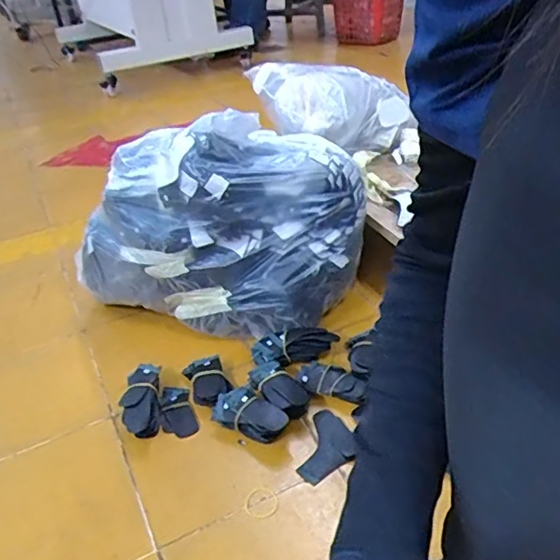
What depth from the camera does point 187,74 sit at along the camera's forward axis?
7.195 feet

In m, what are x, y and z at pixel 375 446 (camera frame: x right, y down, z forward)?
(0.055, 0.097, 0.328)

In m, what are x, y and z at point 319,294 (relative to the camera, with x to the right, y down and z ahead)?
(0.054, 0.020, 0.772)

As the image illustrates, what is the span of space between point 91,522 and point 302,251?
400mm

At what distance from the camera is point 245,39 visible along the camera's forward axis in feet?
7.923

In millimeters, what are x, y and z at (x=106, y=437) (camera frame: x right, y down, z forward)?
(-203, 184, 663)

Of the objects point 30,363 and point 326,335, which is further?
point 30,363

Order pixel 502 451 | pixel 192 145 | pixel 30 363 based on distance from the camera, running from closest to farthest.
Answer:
pixel 502 451
pixel 192 145
pixel 30 363

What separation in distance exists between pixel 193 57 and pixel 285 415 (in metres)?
1.898

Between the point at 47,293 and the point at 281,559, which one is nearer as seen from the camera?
the point at 281,559

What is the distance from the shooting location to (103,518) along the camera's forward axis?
0.584 meters

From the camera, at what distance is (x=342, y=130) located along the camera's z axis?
92.1 centimetres

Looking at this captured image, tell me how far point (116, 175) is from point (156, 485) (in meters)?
0.413

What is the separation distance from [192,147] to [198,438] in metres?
0.354

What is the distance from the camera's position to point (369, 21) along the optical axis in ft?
7.292

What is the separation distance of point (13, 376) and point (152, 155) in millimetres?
369

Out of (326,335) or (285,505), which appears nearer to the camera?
(285,505)

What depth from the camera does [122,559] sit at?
1.781 feet

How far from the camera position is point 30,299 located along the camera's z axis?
1.001 m

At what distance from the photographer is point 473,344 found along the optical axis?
0.267m

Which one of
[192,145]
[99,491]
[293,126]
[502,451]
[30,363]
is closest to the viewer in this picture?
[502,451]

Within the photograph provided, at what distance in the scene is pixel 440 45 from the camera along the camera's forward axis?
0.226 meters

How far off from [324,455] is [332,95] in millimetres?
571
